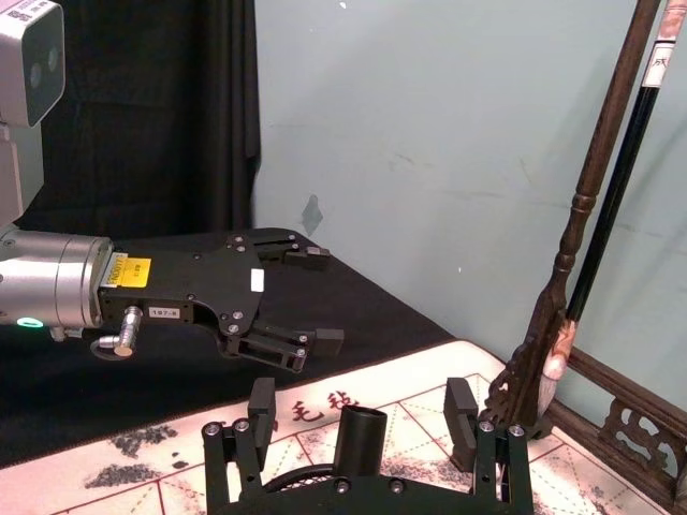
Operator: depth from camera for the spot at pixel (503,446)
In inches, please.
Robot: That's 5.3 inches.
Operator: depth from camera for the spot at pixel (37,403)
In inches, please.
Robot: That's 13.4 inches.
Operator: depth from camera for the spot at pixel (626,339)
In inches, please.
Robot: That's 13.6 inches.
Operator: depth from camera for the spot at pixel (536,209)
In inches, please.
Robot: That's 15.8 inches.
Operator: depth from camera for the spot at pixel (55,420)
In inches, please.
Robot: That's 12.9 inches.
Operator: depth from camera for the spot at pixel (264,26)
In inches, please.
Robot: That's 32.0 inches.
